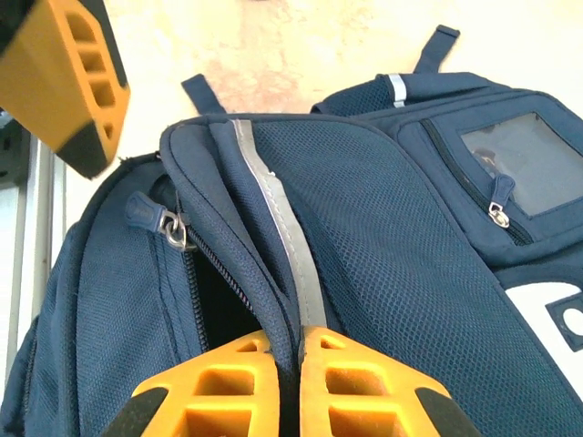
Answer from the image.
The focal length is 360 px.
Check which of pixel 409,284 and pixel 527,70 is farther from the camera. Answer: pixel 527,70
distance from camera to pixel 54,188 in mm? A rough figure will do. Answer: 338
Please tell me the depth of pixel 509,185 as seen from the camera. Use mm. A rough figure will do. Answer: 240
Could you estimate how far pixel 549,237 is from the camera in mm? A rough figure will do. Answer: 225
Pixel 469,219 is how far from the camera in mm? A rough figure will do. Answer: 223
